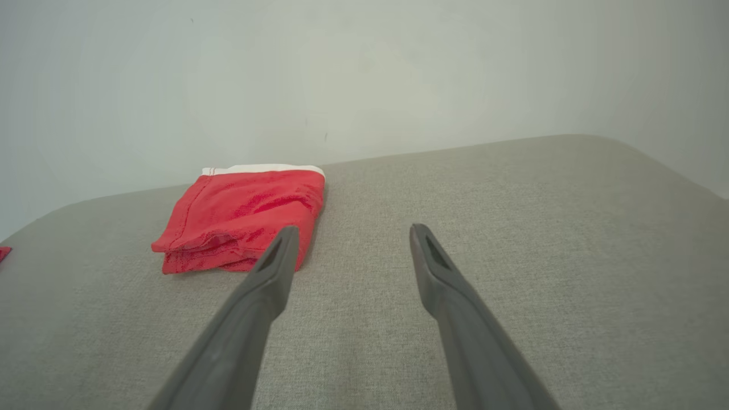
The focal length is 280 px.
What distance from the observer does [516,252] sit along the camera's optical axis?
0.229m

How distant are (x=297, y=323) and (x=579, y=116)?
637 mm

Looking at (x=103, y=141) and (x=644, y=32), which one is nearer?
(x=644, y=32)

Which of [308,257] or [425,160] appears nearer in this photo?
[308,257]

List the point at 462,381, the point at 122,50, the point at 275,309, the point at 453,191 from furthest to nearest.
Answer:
the point at 122,50 → the point at 453,191 → the point at 275,309 → the point at 462,381

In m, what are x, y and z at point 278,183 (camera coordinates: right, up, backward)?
(-0.097, 0.047, -0.311)

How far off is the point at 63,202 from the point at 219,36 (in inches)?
25.83

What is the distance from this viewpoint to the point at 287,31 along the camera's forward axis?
0.478 meters

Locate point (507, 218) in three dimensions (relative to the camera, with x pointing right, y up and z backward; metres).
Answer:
(0.135, 0.006, -0.264)

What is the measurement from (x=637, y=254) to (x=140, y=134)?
0.837 m

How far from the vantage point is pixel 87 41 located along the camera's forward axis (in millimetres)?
494

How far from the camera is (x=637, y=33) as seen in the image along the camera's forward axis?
445 millimetres

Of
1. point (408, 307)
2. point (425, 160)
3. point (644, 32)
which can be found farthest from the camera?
point (644, 32)

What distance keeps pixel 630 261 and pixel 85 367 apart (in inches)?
17.05

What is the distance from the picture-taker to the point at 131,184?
66.8 cm

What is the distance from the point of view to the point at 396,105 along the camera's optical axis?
0.540 m

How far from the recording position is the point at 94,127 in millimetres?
588

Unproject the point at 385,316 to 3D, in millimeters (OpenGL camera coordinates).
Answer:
(14, -67, -202)

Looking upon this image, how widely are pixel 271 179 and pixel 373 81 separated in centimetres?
31.2

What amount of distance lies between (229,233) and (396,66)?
0.435 metres

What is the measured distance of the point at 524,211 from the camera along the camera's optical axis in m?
0.269

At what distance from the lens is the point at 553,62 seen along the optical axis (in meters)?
0.483

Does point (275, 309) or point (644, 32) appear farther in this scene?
point (644, 32)
